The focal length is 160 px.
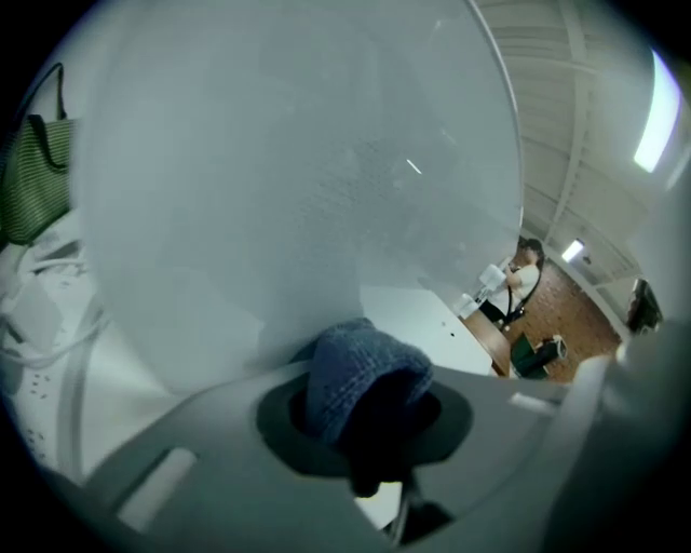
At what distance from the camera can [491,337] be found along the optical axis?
64.6cm
